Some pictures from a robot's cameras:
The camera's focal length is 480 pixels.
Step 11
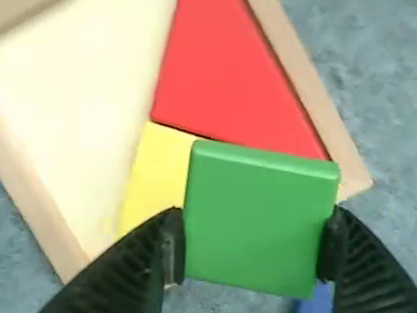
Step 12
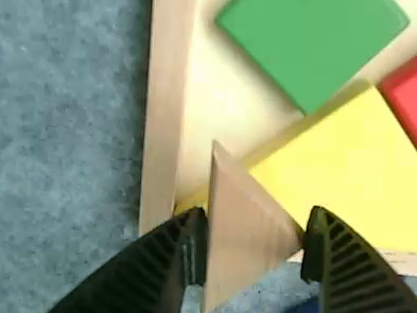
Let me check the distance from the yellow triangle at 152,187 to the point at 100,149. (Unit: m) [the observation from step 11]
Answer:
0.026 m
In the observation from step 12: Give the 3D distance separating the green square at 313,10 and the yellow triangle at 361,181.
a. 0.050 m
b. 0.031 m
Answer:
a
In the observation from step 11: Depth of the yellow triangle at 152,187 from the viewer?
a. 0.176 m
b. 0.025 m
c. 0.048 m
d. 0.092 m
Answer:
a
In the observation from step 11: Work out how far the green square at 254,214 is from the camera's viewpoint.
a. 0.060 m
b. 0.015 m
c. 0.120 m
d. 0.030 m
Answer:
c
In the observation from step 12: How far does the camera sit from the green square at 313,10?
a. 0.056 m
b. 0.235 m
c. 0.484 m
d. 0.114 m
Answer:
d
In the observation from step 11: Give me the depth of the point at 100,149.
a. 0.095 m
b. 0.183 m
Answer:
b
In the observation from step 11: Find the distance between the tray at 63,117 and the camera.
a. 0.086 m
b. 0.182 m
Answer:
b
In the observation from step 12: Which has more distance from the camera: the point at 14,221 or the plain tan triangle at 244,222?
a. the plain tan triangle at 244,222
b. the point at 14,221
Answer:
b
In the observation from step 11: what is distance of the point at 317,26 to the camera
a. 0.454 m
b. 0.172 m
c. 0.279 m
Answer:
b
